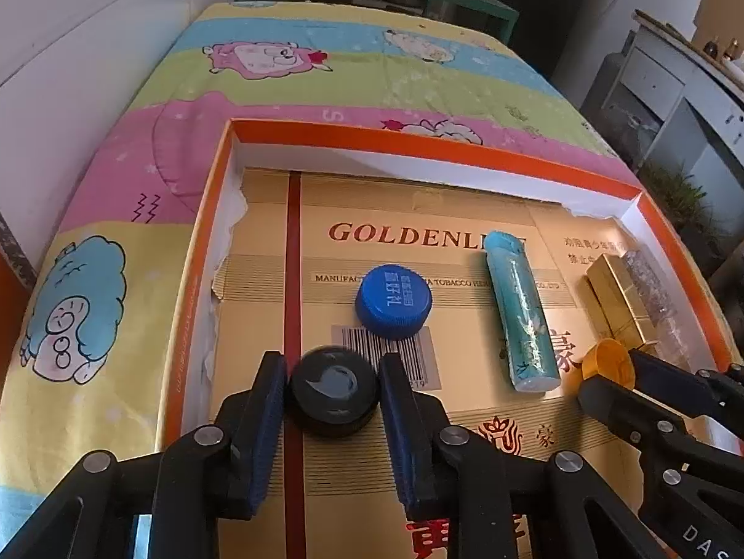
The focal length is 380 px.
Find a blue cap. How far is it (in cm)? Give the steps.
Pixel: (395, 297)
Endpoints: (360, 286), (426, 318)
Span in the image = sqrt((426 - 360)^2 + (318 - 286)^2) = 73 px
Physical span ≈ 2.9 cm
Distance from the camera = focal length * physical span / span in the image = 380 * 2.9 / 73 = 15.1 cm
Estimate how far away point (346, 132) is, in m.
0.190
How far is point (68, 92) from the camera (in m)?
0.180
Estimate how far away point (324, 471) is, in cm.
11.2
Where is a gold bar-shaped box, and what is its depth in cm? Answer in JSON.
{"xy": [610, 280], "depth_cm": 17.2}
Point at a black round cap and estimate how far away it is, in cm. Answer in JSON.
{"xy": [333, 388], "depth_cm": 11.6}
